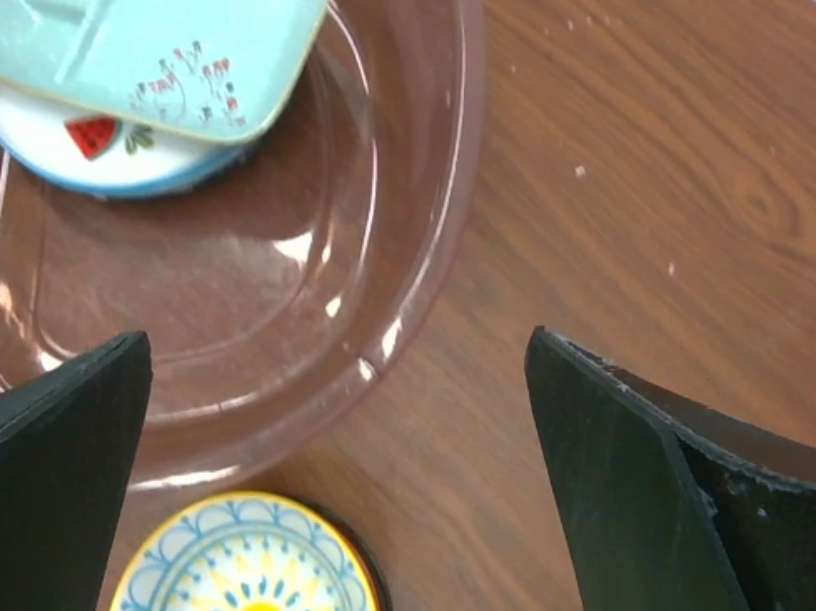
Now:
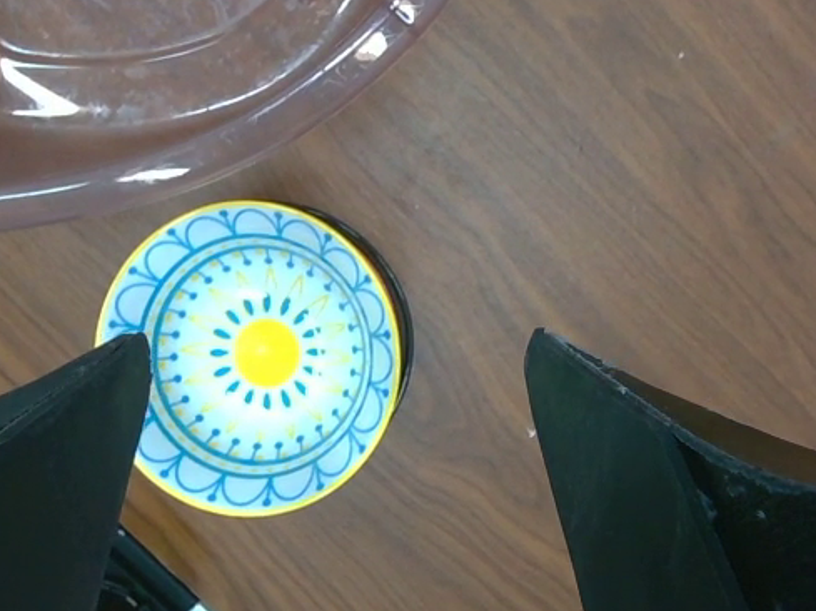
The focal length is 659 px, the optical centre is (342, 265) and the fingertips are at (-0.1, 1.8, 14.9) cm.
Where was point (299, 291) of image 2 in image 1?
[292, 574]
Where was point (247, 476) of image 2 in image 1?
out of view
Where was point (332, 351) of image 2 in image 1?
out of view
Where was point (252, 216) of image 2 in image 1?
[254, 505]
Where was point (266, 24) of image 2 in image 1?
[271, 336]
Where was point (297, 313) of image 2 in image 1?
[289, 596]
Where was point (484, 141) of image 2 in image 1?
[453, 434]
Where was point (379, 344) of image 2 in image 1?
out of view
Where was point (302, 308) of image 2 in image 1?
[294, 591]
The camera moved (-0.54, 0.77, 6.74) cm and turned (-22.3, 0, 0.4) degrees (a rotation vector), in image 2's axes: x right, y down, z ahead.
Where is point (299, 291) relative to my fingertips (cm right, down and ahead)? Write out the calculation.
Same point in image 1: (292, 574)
Lens distortion: small
With the camera's turn undone = (292, 574) rotated by (22.3, 0, -0.4) degrees = (298, 298)
Disparity in y = 298 - 291 = 7 px, too small to triangulate
Depth by eye ~ 29.8 cm
Right of the camera = (x - centre x) * depth / focal length = (299 - 342) * 29.8 / 659 = -1.9 cm
Down from the camera = (y - centre y) * depth / focal length = (291 - 265) * 29.8 / 659 = 1.2 cm
From the fingertips = (right, down, depth) - fingertips = (-1.9, 1.2, 29.8) - (-0.1, 1.8, 14.9) = (-1.8, -0.6, 14.9) cm
If I closed now, would that point be between the fingertips? no
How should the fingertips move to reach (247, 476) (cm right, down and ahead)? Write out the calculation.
Same point in image 1: out of view, so can't triangulate
Depth by eye ~ 26.8 cm
Right of the camera = (x - centre x) * depth / focal length = (247 - 342) * 26.8 / 659 = -3.9 cm
Down from the camera = (y - centre y) * depth / focal length = (476 - 265) * 26.8 / 659 = 8.6 cm
From the fingertips = (right, down, depth) - fingertips = (-3.9, 8.6, 26.8) - (-0.1, 1.8, 14.9) = (-3.8, 6.8, 11.9) cm
If I closed now, would that point be between the fingertips? no
